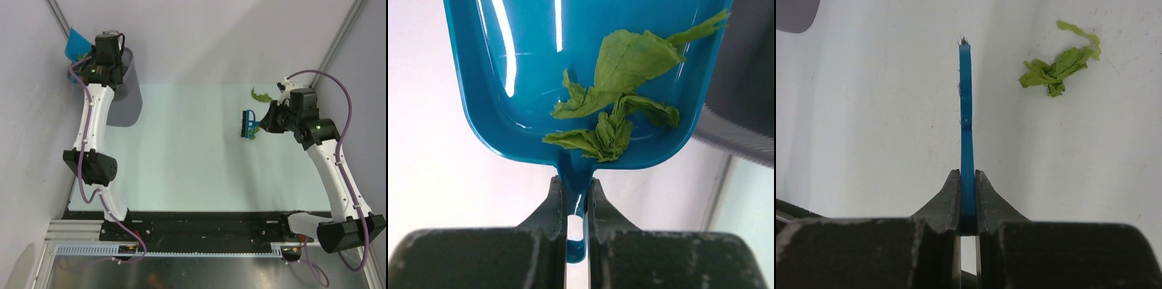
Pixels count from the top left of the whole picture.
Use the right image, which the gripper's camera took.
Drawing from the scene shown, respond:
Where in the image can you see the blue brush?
(966, 116)

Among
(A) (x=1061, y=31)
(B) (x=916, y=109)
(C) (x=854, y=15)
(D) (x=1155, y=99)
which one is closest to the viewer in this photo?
(D) (x=1155, y=99)

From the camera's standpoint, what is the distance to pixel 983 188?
0.356ft

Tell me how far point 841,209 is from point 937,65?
374 millimetres

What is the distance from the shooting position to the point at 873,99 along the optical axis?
1.660ft

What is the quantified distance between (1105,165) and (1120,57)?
6.36 inches

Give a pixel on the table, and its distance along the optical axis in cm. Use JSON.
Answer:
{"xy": [863, 121], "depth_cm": 51.4}

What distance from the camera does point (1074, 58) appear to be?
353 mm

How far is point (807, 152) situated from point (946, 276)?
0.63m

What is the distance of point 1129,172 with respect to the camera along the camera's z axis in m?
0.35

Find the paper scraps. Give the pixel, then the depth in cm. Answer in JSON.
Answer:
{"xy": [1058, 65], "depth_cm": 36.1}

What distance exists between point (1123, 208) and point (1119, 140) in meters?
0.10

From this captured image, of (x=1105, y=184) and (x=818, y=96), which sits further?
(x=818, y=96)

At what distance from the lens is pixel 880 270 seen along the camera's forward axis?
31 millimetres

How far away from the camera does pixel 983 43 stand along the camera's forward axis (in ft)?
1.40

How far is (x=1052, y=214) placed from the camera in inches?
15.19

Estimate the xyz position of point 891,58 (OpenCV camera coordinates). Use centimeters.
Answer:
(-15.8, -17.4, 49.2)

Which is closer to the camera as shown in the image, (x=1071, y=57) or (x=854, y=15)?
(x=1071, y=57)

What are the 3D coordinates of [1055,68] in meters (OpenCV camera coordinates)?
(0.131, -0.115, 0.364)

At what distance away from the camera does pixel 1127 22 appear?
0.35 metres
